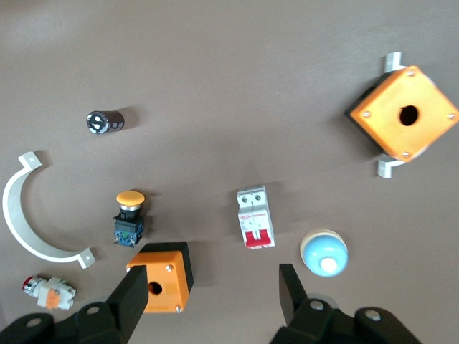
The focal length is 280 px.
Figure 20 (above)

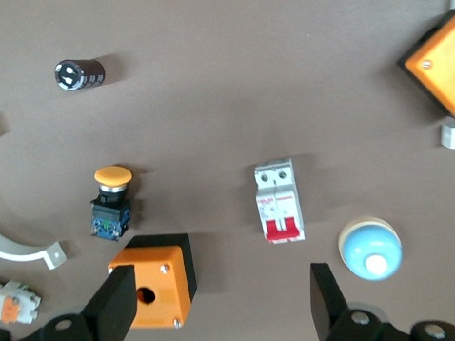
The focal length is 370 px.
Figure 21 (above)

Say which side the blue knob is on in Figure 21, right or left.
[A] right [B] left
[A]

